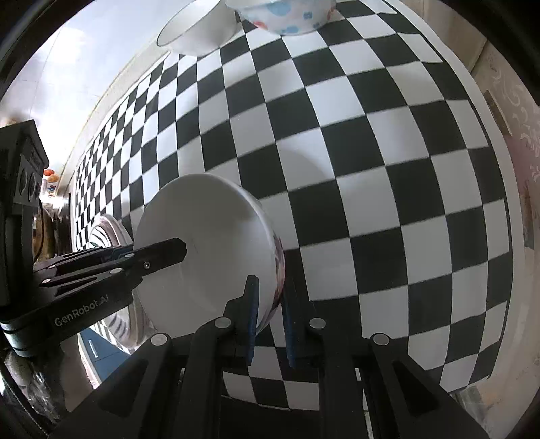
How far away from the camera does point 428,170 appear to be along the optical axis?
0.353 feet

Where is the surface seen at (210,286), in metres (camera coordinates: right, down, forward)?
(-0.044, 0.044, 0.153)

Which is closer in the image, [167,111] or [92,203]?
[167,111]

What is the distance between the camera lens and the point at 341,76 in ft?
0.424

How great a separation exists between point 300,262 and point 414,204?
0.091 meters

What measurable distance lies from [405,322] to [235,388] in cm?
18.6

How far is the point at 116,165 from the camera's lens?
0.278 meters

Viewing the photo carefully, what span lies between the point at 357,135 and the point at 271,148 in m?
0.068

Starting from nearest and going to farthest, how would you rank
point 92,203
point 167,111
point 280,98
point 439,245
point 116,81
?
point 439,245 → point 280,98 → point 167,111 → point 116,81 → point 92,203

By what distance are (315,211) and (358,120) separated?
0.076 metres

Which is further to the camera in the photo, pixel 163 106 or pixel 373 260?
pixel 163 106

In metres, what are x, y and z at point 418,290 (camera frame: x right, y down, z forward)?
(0.104, 0.042, 0.113)

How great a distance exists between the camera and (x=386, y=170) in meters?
0.121

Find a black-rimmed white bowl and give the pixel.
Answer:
(199,30)

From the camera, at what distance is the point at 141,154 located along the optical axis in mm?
239

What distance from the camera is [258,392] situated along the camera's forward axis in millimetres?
170

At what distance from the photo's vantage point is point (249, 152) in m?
0.166

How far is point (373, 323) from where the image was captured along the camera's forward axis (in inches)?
4.98
